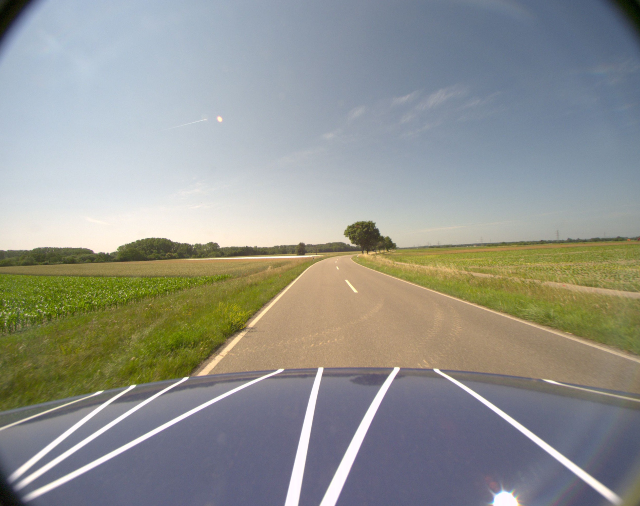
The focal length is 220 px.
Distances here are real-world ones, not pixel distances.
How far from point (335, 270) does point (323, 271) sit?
122 centimetres

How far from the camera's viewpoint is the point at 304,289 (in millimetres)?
10346

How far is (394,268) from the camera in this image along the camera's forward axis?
18.9 meters

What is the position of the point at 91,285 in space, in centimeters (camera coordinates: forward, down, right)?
(2185, 290, -2231)

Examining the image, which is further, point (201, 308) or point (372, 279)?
point (372, 279)

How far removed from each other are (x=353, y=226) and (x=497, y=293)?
188 feet

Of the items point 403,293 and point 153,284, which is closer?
point 403,293

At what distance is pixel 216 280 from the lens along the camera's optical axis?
18.8 m

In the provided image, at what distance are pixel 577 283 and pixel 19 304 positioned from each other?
29472 millimetres

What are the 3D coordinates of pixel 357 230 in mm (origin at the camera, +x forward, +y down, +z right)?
(62889, -6942, 10184)

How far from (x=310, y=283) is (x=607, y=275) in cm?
2223

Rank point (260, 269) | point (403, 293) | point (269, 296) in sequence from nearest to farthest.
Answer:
point (269, 296), point (403, 293), point (260, 269)

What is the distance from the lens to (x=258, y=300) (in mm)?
7780

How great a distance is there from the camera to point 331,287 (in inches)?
427

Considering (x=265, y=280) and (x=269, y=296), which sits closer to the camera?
(x=269, y=296)

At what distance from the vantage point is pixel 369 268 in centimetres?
2198

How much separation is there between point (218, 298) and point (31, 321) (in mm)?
6792

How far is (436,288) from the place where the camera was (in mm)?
9056

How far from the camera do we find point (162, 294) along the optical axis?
514 inches

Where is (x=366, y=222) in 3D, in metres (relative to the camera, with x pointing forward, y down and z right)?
(63.02, -9.26, 12.56)

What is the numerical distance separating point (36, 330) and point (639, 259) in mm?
53211

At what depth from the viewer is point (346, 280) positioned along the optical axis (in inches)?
526

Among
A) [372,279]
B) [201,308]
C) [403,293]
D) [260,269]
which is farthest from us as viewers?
[260,269]
